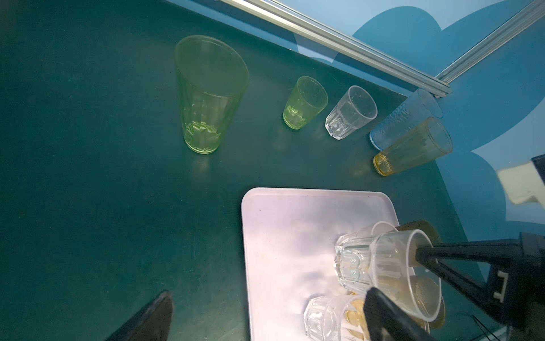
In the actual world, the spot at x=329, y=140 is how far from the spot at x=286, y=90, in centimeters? 15.3 cm
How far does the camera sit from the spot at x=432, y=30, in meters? 0.542 m
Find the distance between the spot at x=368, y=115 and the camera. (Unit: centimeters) 43.3 cm
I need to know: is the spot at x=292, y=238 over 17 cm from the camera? Yep
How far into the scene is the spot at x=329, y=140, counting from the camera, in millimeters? 465 mm
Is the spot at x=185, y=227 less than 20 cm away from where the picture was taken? Nope
